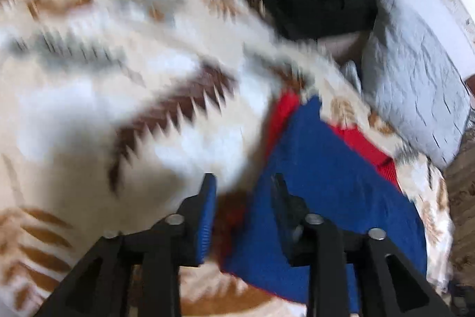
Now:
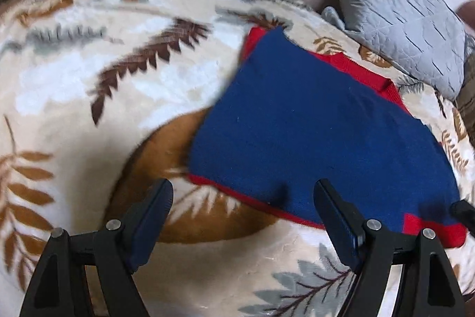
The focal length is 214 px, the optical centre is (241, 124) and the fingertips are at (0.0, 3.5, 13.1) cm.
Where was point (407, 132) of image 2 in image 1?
[394, 215]
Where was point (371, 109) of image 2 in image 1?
[370, 198]
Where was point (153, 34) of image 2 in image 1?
[177, 77]
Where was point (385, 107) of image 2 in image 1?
[383, 192]
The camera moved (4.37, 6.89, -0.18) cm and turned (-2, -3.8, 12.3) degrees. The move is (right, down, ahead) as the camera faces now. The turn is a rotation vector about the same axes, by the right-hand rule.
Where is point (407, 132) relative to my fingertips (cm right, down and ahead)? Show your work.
Same point in image 1: (394, 215)
Lens distortion: too large to triangulate
Depth ≈ 24.0 cm
Right of the camera ≈ 23.9 cm
Down from the camera ≈ 1.1 cm
Offset = (right, down, depth) - fingertips = (23.9, 1.1, 24.0) - (0.0, 3.5, 13.1) = (23.9, -2.4, 10.9) cm
If I closed now, would that point be between the fingertips? no
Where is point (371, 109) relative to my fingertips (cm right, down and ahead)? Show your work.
Same point in image 1: (370, 198)
Lens distortion: too large to triangulate
Depth ≈ 23.9 cm
Right of the camera ≈ 16.7 cm
Down from the camera ≈ -2.0 cm
Offset = (right, down, depth) - fingertips = (16.7, -2.0, 23.9) - (0.0, 3.5, 13.1) = (16.7, -5.5, 10.8) cm
If I closed now, would that point be between the fingertips? no
